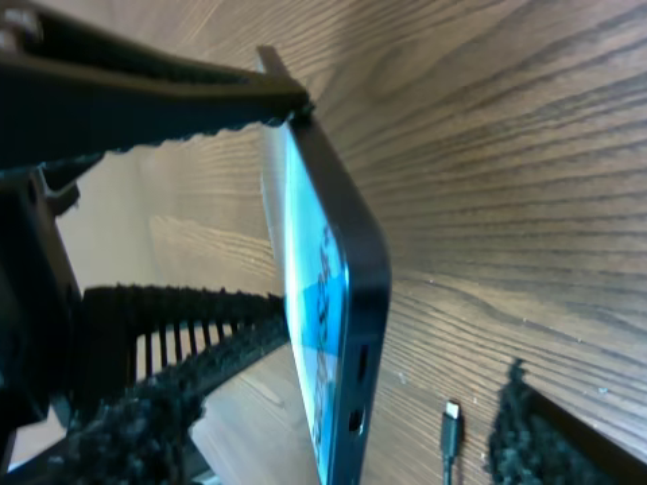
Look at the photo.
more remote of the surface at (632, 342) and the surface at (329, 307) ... The surface at (632, 342)
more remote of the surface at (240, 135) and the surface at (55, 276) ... The surface at (240, 135)
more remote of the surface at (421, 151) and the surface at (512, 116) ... The surface at (421, 151)
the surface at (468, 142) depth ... 197 mm
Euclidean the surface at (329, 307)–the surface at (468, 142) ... 148 mm
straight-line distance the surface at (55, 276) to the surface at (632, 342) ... 198 mm
